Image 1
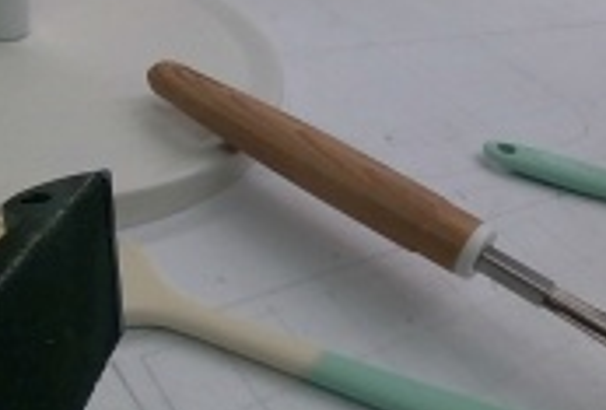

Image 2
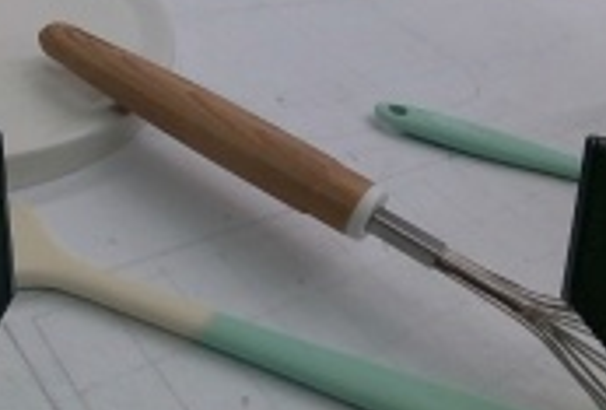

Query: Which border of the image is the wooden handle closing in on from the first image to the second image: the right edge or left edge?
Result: left edge
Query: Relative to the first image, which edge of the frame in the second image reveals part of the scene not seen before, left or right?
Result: right
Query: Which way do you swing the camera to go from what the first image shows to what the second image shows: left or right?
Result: right
